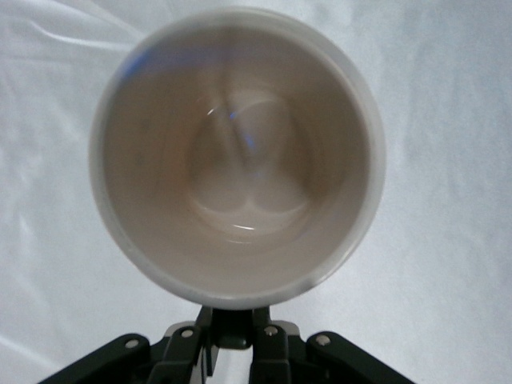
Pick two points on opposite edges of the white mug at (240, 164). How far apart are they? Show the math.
Real span ≈ 10.3 cm
Opposite edges: (171, 25), (304, 291)
Span in pixels = sqrt((304 - 171)^2 + (291 - 25)^2) = 297 px
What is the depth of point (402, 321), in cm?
28.0
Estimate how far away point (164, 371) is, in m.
0.089
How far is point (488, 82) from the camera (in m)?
0.255
